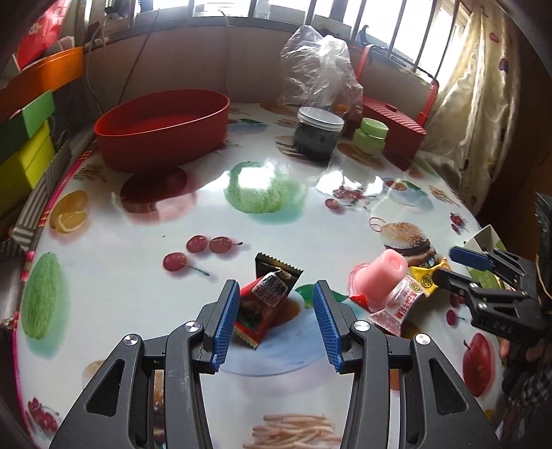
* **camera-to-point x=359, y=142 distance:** 33.6cm.
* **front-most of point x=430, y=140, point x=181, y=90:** Point x=181, y=90.
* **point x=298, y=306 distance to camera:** 15.4cm.
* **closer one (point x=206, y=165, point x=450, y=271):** Point x=450, y=271.
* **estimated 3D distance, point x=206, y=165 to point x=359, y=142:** 26.7cm.
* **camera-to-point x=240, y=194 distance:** 22.1cm.
